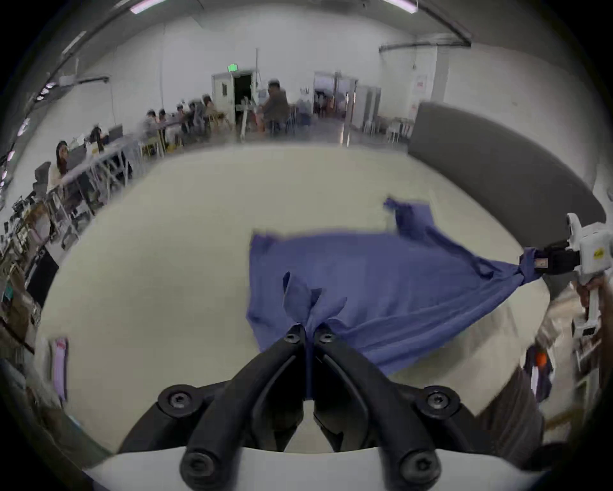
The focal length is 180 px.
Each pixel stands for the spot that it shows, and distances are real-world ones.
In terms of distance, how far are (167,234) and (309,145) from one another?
1.03 metres

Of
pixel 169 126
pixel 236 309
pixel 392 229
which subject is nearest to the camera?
pixel 236 309

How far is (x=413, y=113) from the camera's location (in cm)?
536.9

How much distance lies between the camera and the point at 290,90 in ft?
15.87

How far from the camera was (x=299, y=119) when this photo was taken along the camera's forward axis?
16.213ft

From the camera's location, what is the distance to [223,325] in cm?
24.6

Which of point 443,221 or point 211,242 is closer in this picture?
point 211,242

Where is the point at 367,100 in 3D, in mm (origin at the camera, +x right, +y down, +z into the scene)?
(2073, -4950, 4692)

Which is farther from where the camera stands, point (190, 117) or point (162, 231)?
point (190, 117)

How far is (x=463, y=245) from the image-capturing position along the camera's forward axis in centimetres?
42.9

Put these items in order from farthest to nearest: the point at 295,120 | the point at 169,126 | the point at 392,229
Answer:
1. the point at 295,120
2. the point at 169,126
3. the point at 392,229

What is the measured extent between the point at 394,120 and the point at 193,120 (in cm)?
604.8

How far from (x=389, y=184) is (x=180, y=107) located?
6.63 meters

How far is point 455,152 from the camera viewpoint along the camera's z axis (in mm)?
785

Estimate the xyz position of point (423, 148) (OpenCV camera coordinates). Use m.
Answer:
(0.873, -0.730, 1.058)

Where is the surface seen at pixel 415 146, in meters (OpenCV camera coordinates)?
(0.852, -0.783, 1.129)

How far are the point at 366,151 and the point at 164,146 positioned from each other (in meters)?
4.67

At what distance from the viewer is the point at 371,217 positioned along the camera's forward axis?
49.0 centimetres

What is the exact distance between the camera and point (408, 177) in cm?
79.7

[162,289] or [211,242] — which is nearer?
[162,289]

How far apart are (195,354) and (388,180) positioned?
33.71 inches

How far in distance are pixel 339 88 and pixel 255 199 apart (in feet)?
25.46

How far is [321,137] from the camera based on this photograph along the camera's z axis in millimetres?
4041
